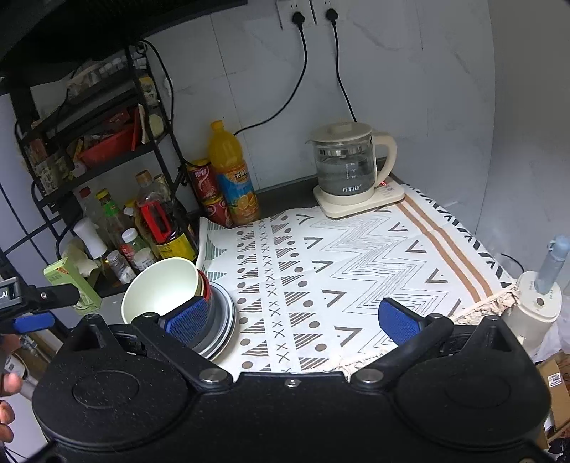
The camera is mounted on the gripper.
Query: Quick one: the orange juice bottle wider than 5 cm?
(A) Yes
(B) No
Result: A
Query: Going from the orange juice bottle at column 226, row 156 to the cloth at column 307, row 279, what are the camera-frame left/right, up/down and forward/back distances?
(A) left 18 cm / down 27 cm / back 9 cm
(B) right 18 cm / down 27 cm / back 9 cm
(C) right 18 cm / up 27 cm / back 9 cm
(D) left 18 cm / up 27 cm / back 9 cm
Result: B
